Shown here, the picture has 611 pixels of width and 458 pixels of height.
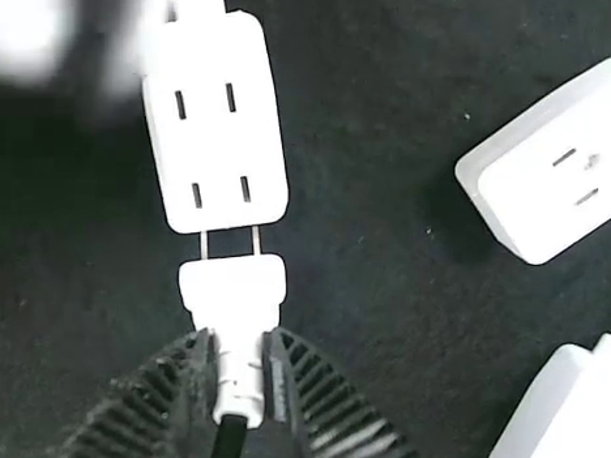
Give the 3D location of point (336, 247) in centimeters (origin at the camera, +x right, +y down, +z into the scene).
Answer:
(0.9, 0.5, 17.1)

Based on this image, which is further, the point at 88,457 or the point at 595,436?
the point at 595,436

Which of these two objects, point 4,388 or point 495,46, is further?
point 4,388

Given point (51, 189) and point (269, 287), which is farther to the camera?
point (51, 189)

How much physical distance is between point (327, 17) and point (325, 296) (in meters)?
0.08

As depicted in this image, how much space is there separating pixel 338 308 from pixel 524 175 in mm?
67

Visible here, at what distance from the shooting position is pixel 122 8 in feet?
0.46

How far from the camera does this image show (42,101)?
148 mm

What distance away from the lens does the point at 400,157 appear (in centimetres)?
16.0

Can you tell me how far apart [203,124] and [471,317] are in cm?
10.3

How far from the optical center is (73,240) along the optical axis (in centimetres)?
16.6

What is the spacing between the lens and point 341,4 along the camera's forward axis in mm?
142

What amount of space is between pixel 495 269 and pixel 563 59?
60 millimetres

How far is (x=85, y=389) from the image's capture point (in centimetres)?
18.9

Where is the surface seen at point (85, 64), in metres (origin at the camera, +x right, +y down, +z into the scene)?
(-0.054, -0.041, 0.145)

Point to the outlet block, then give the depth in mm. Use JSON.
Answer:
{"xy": [214, 123], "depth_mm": 133}

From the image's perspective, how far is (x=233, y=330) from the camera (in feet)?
0.43

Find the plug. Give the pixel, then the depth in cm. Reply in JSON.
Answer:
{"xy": [234, 290], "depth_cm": 13.5}

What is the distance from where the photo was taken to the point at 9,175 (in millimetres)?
156
